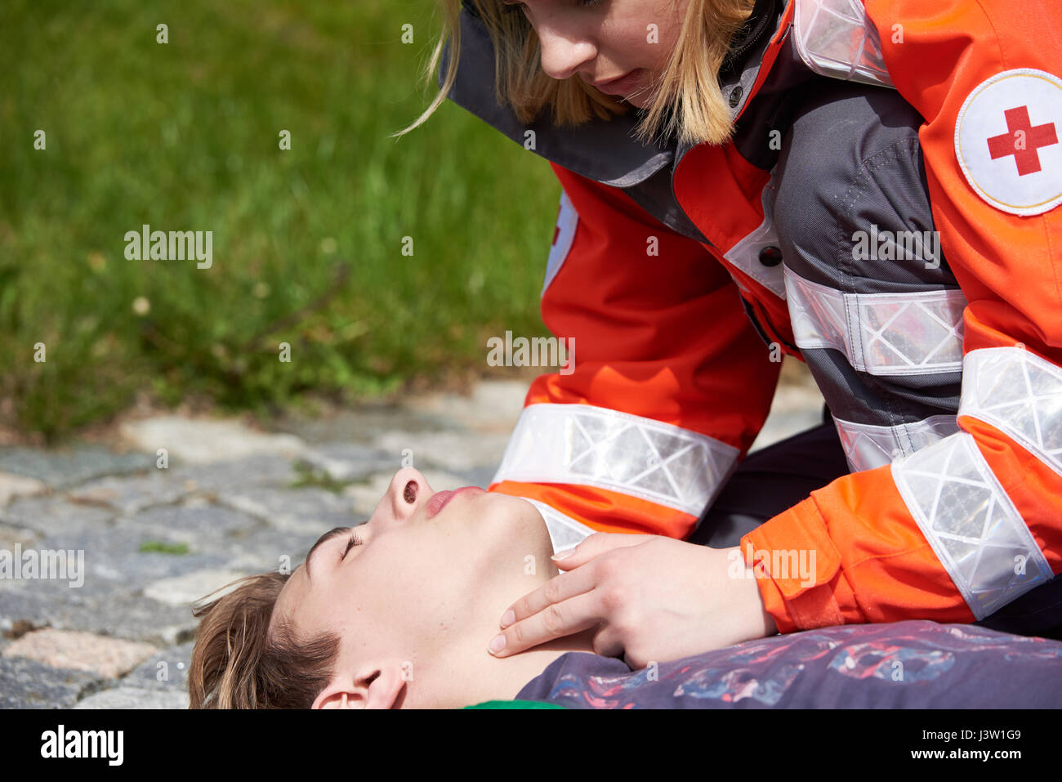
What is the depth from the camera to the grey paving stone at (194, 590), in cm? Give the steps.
Edge pixels: (145, 596), (244, 574)
Actual span across the view: about 22.8 cm
Span in pixels = sqrt((244 - 145)^2 + (596 - 574)^2) = 101 px
Focal length: about 1150 px
Distance from the camera = focal length * actual span / span in pixels = 1150 * 22.8 / 101 = 259.6 cm
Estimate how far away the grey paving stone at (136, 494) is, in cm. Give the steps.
Edge pixels: (67, 500), (190, 483)
Actual span across the view: about 33.7 cm
Span in pixels = sqrt((190 - 67)^2 + (500 - 483)^2) = 124 px
Distance from the camera = focal length * actual span / span in pixels = 1150 * 33.7 / 124 = 312.5 cm
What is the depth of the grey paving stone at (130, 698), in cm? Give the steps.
Edge pixels: (76, 703), (188, 702)
Actual span across the view: about 20.4 cm
Span in pixels = sqrt((188 - 76)^2 + (703 - 702)^2) = 112 px
Distance from the camera = focal length * actual span / span in pixels = 1150 * 20.4 / 112 = 209.5 cm
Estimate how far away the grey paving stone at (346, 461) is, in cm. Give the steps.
Edge pixels: (298, 459), (400, 456)
Actual span across the view: about 30.4 cm
Span in pixels = sqrt((400 - 298)^2 + (459 - 456)^2) = 102 px
Distance from the camera = focal length * actual span / span in pixels = 1150 * 30.4 / 102 = 342.7 cm
